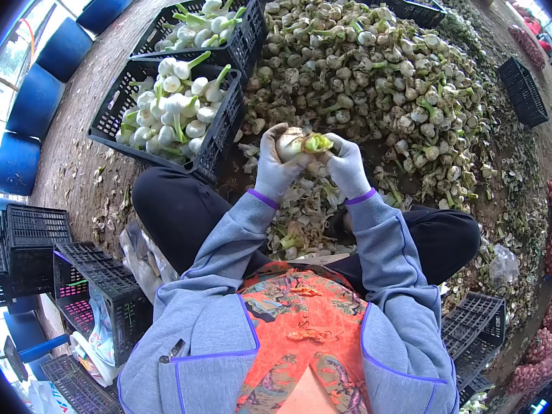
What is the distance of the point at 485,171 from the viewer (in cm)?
64.4

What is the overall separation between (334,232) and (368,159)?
33.2 centimetres

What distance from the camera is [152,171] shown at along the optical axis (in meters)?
0.346

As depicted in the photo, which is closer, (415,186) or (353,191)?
(353,191)

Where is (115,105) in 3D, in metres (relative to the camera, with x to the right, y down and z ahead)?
(-0.617, -0.384, 0.568)

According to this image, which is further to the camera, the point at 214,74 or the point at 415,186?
the point at 415,186

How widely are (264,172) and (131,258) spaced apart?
2.179ft

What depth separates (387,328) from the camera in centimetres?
20.6

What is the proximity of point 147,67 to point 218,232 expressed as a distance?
69.9 cm

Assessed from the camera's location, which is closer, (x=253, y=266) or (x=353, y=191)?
(x=353, y=191)

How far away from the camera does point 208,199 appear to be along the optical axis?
40.6cm

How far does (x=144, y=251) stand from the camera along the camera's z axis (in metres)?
0.686

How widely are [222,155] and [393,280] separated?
0.610 m

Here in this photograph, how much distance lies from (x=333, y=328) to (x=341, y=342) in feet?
0.077

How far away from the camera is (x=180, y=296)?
0.920 feet

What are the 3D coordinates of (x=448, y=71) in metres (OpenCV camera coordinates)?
(0.670, -0.535, 0.491)

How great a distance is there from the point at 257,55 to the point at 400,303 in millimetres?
916

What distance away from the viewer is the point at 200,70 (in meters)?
0.515

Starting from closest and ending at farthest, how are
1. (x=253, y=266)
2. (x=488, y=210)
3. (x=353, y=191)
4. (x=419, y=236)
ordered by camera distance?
(x=353, y=191)
(x=419, y=236)
(x=253, y=266)
(x=488, y=210)

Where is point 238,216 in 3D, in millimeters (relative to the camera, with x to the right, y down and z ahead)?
(-63, 16, 353)

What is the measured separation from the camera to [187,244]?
0.379 meters

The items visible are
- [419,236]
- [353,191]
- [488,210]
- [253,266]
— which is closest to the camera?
[353,191]

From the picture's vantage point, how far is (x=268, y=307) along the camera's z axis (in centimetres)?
25.1
